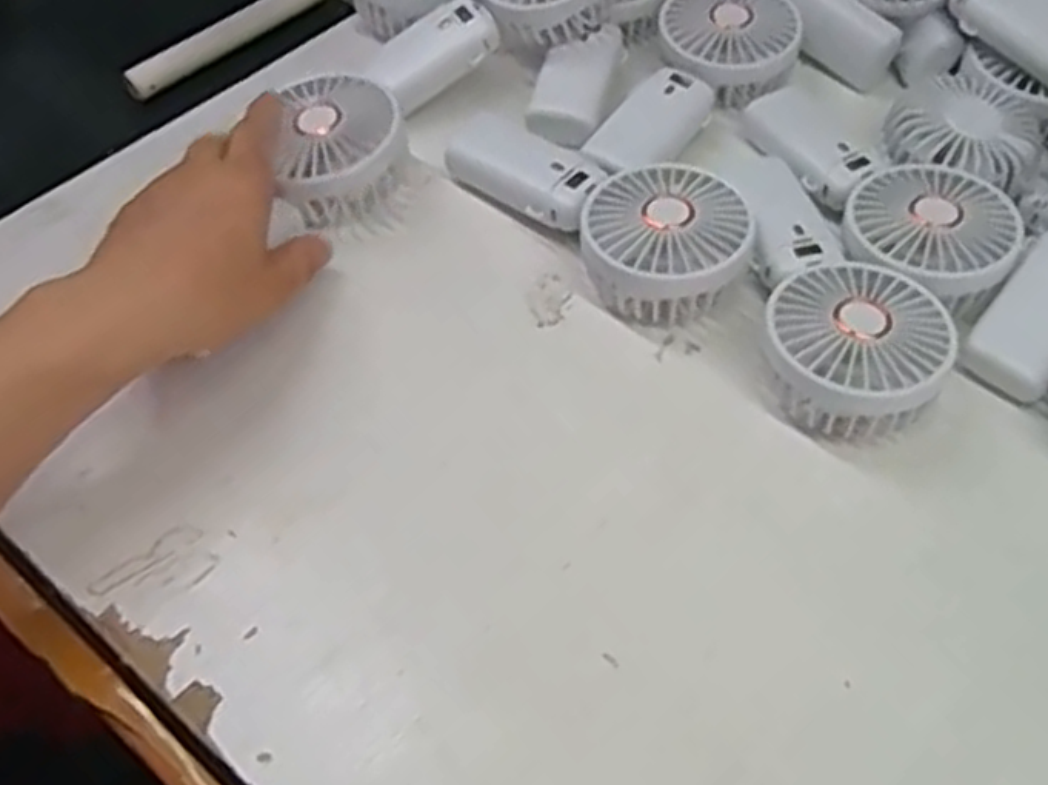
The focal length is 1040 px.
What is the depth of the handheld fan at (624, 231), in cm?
55.3
